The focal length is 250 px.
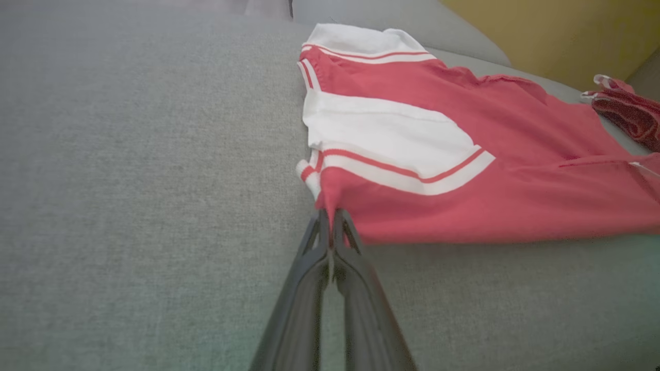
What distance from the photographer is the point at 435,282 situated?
5.69 inches

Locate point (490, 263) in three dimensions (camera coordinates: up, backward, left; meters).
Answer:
(-0.043, -0.161, -0.104)

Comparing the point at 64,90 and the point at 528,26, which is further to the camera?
the point at 528,26

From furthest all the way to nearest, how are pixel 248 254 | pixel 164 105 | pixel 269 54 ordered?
pixel 269 54 → pixel 164 105 → pixel 248 254

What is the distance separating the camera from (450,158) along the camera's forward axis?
0.588ft

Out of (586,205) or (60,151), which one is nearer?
(60,151)

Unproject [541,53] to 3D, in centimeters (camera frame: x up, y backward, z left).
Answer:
(39.1, -65.7, -57.6)

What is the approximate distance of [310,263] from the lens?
7.6 centimetres

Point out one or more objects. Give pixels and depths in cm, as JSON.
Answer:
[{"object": "garment", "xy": [463, 155], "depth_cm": 18.5}]

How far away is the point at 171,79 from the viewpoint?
194mm

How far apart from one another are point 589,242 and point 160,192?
1.019ft

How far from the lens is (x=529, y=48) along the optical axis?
68.3cm

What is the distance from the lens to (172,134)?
0.160 m

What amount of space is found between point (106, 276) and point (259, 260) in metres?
0.067

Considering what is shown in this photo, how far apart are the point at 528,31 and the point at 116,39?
3.110ft

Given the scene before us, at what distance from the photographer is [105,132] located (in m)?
0.150

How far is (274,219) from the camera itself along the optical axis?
0.465 feet

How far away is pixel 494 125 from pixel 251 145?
0.225m
